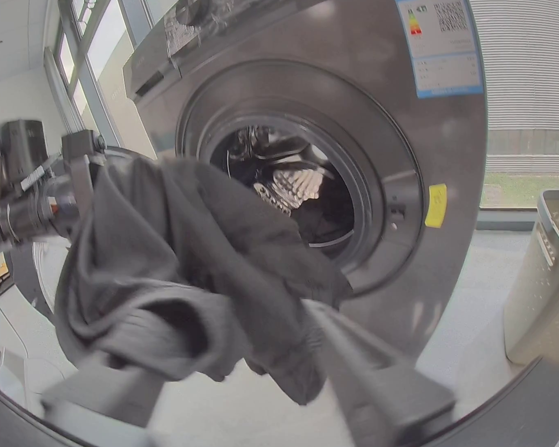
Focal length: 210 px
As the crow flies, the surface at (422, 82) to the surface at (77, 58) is 3.148 m.
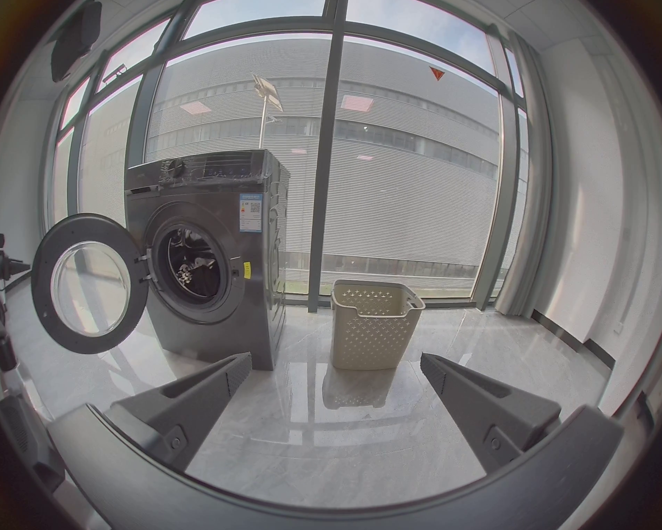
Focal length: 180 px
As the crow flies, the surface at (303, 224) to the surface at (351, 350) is 0.765 m.
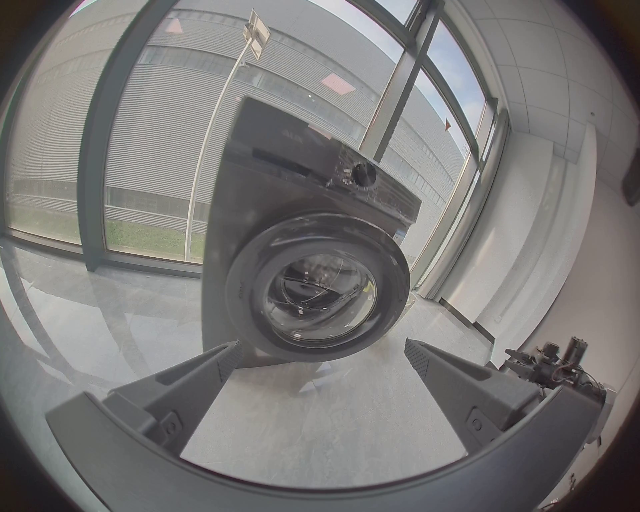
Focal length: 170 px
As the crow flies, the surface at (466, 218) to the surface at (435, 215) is 0.486 m.
